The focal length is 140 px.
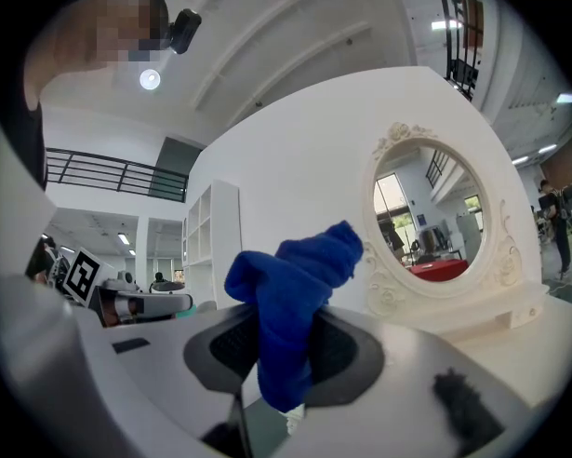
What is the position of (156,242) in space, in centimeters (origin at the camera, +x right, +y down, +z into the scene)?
(-428.8, 41.6, 367.7)

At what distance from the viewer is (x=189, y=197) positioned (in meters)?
2.678

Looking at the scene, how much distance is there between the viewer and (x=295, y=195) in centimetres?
81.9

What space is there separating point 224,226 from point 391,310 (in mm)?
1126

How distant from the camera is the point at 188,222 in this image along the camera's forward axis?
141.0 cm

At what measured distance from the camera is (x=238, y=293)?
0.090 metres

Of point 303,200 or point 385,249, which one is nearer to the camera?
point 385,249

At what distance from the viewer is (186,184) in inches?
123.24

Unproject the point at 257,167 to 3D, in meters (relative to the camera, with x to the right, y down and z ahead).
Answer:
(-0.241, -0.519, 1.111)

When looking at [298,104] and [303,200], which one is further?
[298,104]

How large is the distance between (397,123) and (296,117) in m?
0.730

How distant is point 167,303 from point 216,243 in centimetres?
89.2

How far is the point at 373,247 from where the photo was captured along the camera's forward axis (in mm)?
489

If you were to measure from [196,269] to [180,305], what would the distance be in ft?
4.875

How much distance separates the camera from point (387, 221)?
1.620 feet

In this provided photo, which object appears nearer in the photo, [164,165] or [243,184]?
[243,184]

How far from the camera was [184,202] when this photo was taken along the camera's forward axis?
2.957 m

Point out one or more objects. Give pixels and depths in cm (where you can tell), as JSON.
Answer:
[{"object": "oval mirror", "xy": [425, 218]}, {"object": "cloth", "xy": [295, 273], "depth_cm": 8.3}]
